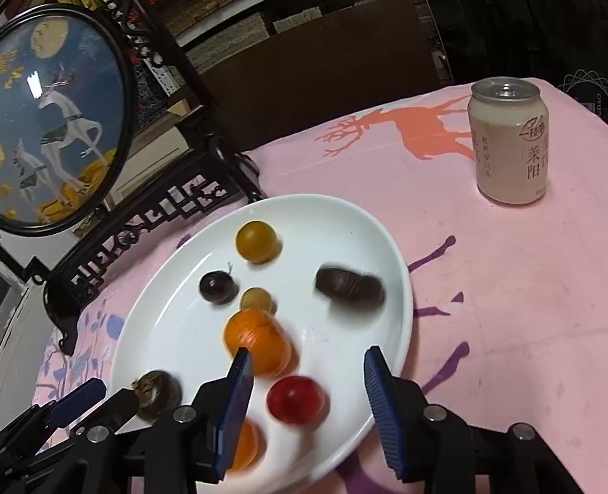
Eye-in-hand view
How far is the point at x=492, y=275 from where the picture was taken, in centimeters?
Approx. 17.5 centimeters.
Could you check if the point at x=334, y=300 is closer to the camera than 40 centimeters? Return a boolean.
True
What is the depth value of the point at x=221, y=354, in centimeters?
Approx. 22.2 centimeters.
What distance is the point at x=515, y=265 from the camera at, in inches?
Approx. 6.8 inches.
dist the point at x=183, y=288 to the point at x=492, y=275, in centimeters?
Approx. 27.0 centimeters.
